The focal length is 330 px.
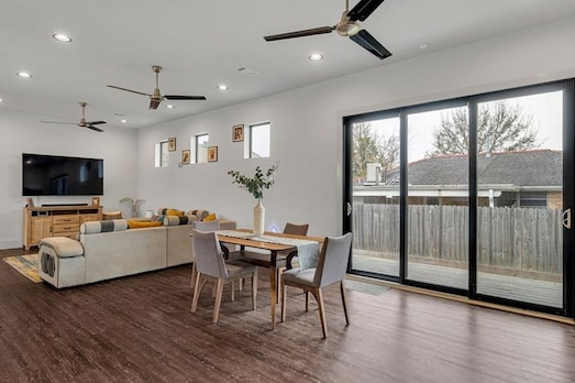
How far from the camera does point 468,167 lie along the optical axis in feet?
12.8

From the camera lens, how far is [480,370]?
2.33m

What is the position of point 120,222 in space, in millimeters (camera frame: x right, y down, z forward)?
(-2376, 451, 4714)

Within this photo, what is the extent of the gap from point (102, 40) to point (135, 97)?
2.40m

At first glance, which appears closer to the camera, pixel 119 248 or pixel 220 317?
pixel 220 317

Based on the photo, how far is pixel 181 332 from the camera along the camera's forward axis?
9.73ft

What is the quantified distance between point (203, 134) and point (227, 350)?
17.8 ft

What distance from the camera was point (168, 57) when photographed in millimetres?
4321

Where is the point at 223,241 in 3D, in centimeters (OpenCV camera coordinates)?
(-68, 54, 355)

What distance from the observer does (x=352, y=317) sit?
335 centimetres

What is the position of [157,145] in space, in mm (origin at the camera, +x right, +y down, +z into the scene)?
(-3339, -1166, 8581)

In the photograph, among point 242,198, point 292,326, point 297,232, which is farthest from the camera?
point 242,198

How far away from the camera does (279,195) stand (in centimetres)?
574

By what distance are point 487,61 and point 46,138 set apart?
874cm

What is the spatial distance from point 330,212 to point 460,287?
198cm

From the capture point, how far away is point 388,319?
3289 millimetres

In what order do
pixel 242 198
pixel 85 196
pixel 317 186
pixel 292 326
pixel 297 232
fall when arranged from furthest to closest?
1. pixel 85 196
2. pixel 242 198
3. pixel 317 186
4. pixel 297 232
5. pixel 292 326

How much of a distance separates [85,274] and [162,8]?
3.42 m

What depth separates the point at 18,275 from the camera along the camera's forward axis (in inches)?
192

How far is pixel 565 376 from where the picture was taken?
223cm

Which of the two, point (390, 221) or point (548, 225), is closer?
point (548, 225)

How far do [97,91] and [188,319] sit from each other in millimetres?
4544
